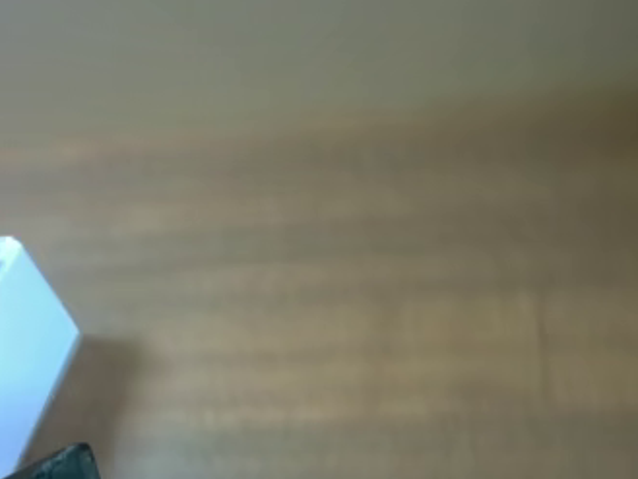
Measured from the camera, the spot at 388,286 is 46.0 cm away.
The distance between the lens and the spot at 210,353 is 44.5 cm.
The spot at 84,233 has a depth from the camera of 59.0 cm.
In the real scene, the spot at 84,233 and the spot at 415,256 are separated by 30.0 cm, point to point.
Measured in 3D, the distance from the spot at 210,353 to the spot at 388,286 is 13.3 cm.
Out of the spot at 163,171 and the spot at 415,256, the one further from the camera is the spot at 163,171.
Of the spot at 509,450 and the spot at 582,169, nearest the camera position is the spot at 509,450.
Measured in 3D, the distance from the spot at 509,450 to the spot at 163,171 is 44.4 cm.
